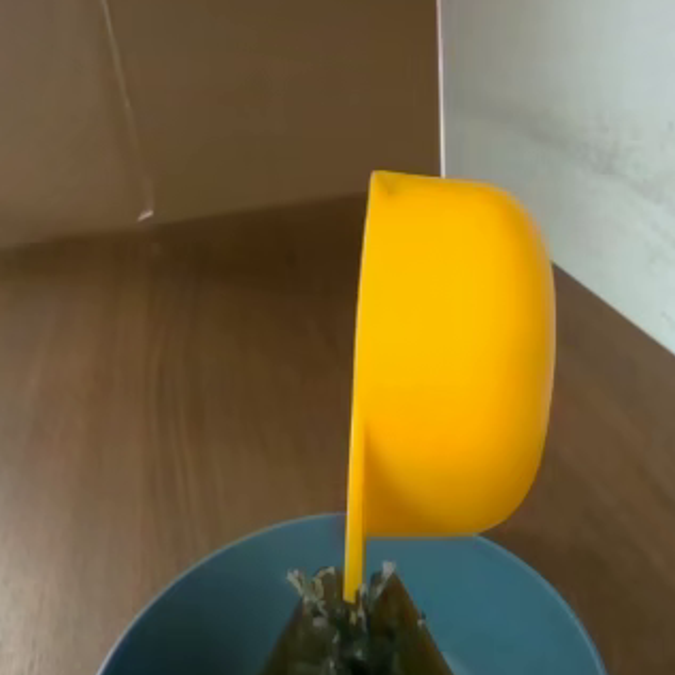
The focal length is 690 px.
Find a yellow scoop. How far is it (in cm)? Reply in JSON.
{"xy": [452, 373], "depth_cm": 9.5}
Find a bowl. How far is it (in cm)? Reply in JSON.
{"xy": [188, 659], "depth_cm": 26.5}
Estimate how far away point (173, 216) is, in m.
0.922
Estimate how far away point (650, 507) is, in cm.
42.2
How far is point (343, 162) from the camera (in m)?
0.961
